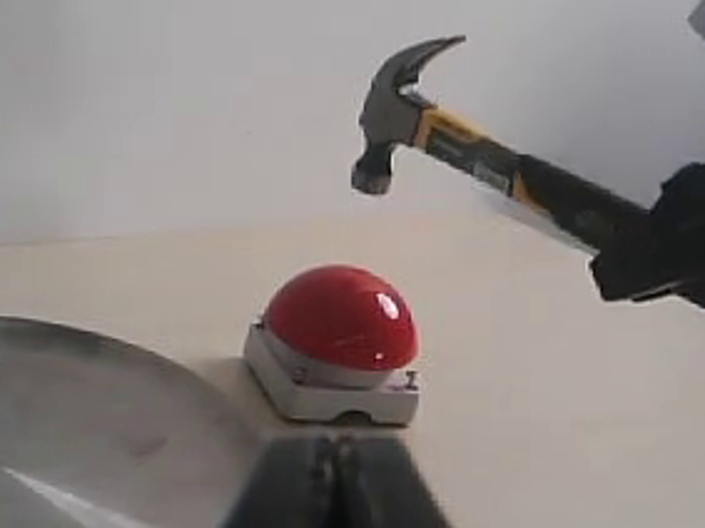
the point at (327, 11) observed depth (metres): 0.96
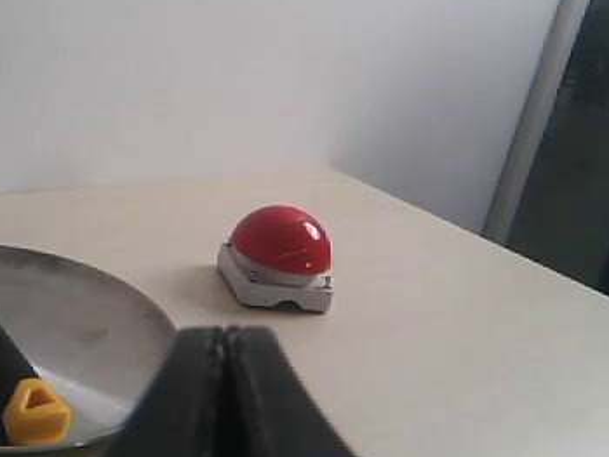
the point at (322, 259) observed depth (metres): 0.73
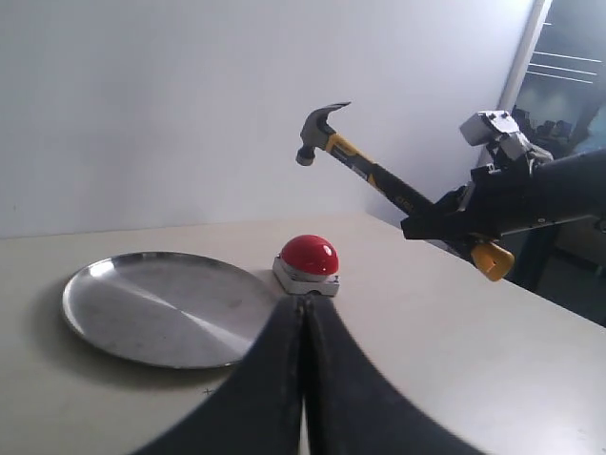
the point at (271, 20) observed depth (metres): 0.79
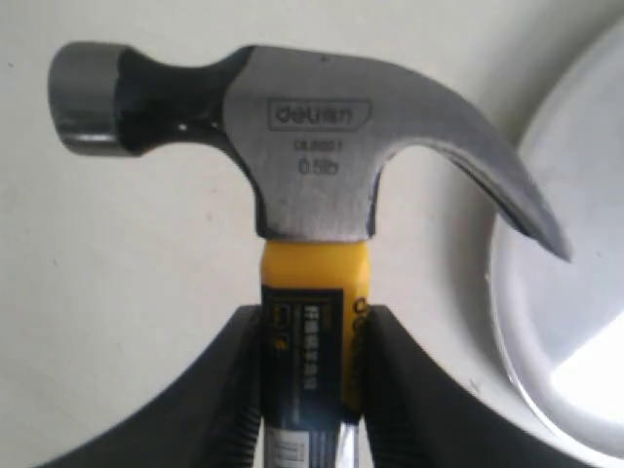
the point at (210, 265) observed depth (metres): 0.22
